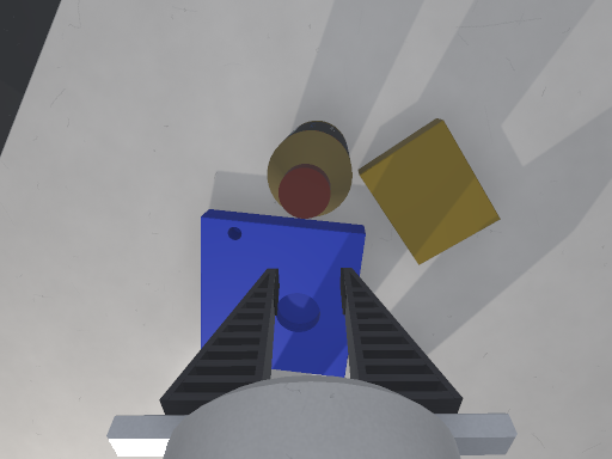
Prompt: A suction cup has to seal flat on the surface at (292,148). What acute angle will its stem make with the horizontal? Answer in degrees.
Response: 28°

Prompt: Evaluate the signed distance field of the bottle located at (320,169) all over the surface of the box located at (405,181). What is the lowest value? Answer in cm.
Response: 1.3 cm

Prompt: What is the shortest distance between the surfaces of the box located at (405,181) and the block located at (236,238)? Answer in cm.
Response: 2.5 cm

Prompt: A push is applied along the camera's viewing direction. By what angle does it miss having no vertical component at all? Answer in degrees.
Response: 70°

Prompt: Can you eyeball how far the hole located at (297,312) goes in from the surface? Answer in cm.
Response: 1.6 cm

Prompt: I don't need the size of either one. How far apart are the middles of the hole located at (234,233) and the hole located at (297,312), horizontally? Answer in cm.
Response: 10.4 cm

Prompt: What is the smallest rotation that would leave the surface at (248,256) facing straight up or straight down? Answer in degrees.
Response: 0°

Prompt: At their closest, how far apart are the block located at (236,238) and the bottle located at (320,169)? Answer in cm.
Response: 3.8 cm

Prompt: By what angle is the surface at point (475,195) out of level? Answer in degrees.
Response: 0°

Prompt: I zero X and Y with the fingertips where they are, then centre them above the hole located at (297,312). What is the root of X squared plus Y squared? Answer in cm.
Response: 15.0 cm

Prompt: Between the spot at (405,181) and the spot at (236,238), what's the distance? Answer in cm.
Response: 16.9 cm

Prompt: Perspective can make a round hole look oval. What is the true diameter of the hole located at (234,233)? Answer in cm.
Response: 1.4 cm

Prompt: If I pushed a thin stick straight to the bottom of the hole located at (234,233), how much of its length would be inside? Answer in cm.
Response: 2.1 cm

